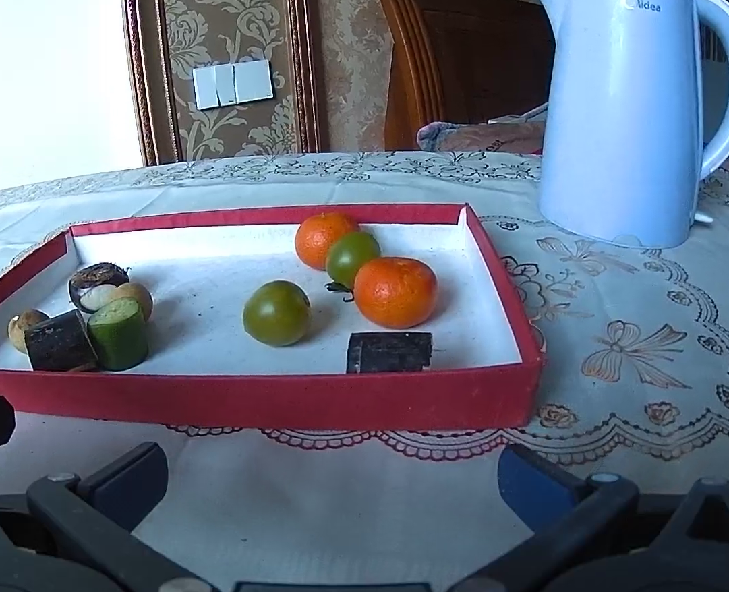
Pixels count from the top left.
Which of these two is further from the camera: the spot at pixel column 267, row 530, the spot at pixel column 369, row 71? the spot at pixel column 369, row 71
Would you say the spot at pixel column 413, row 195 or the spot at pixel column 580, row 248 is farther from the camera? the spot at pixel column 413, row 195
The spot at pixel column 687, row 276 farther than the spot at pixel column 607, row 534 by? around 249 millimetres
